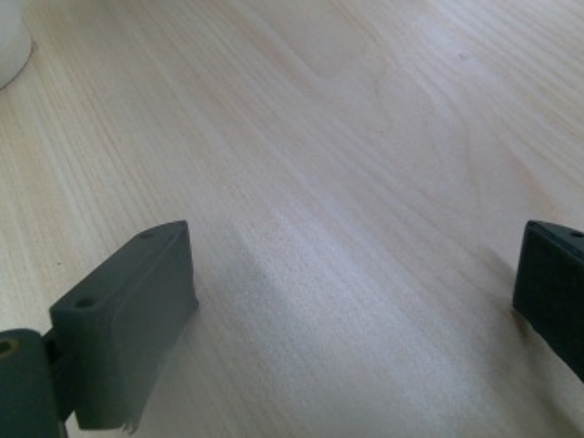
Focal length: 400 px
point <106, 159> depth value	13 cm
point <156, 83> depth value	15 cm
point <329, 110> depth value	13 cm
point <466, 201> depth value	11 cm
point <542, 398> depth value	9 cm
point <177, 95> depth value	14 cm
